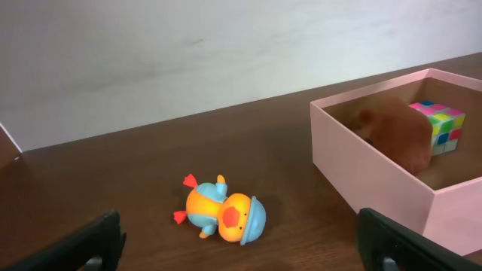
(1) Q: lateral offset of the brown plush toy from the end effector's fingertips. Roughly is fine.
Solution: Roughly 0.18 meters right.
(2) How far ahead of the fingertips is the brown plush toy, measured along the gripper's pointing direction? Roughly is fine.
Solution: Estimated 0.19 meters.
(3) Side of the colourful puzzle cube with respect to the end effector: left or right?
Solution: Right, that's it.
